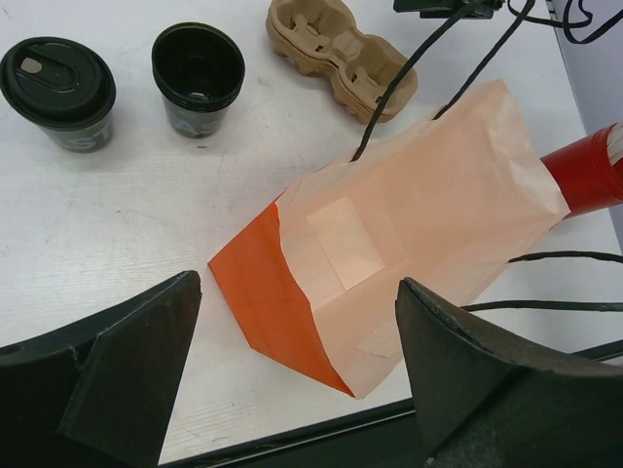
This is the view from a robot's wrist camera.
If my eyes are on the round black plastic lid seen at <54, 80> and I'm where the camera is, should I glance left or right to spot the takeout coffee cup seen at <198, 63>?
right
For someone standing behind the camera and facing the same way, is the takeout coffee cup to their left or right of the round black plastic lid?
right
If you cut the photo in half but wanted to keep the part of the orange bag seen at <444, 200>, which half would you throw away, left or right?
left
